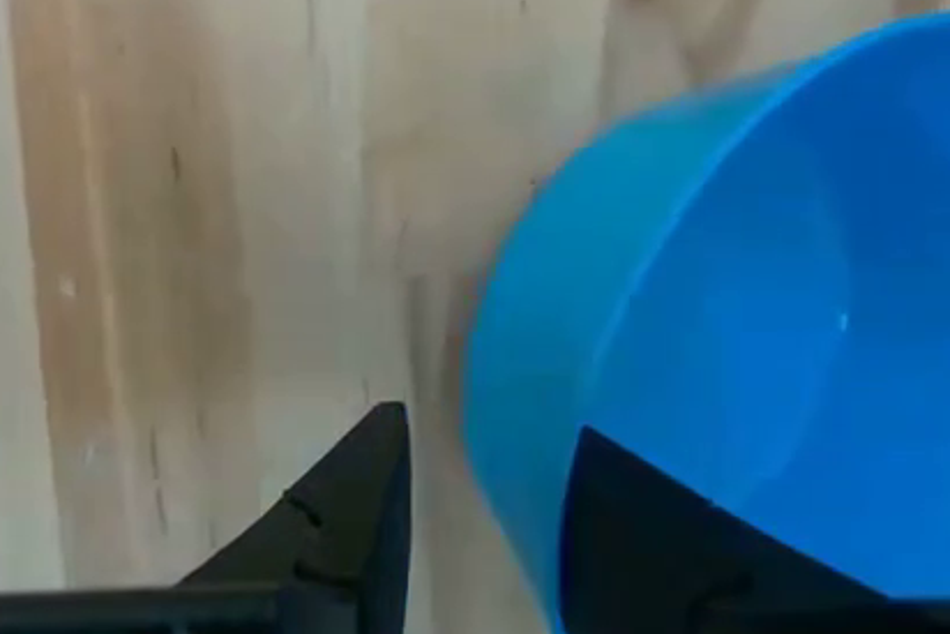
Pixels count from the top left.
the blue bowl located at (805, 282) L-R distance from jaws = right: 2.7 in
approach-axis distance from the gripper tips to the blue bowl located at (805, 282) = 1.8 in
